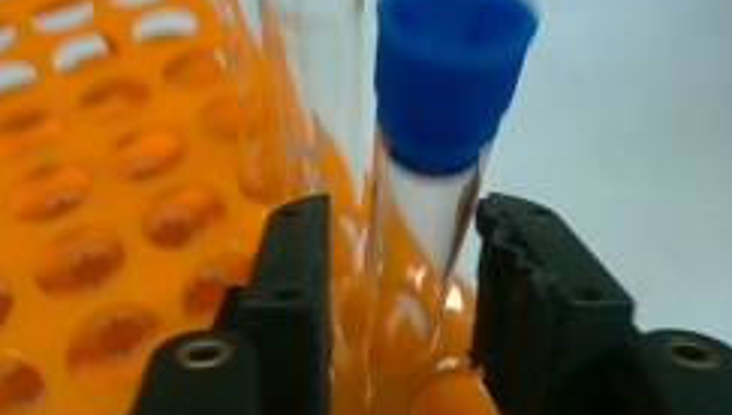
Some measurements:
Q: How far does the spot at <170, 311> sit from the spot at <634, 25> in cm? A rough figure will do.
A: 23
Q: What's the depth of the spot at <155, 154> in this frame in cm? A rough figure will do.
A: 15
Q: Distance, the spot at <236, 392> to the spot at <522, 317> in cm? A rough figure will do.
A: 4
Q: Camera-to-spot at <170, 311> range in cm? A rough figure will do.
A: 12
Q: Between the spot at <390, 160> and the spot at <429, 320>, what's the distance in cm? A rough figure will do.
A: 3
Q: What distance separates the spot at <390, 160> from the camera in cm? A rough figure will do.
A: 7
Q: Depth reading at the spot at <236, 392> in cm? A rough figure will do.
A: 6
